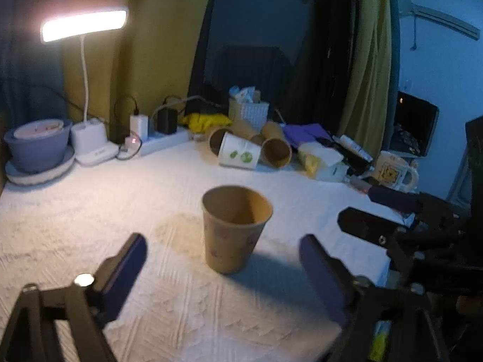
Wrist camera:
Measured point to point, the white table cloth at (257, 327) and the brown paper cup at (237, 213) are 5.2 in apart.
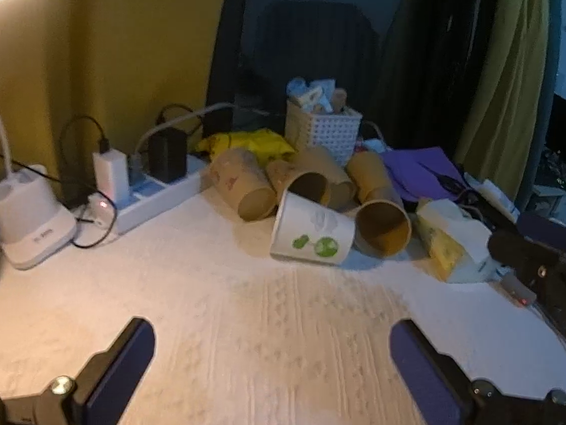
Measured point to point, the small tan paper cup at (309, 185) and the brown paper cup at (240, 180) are 3.6 in apart.
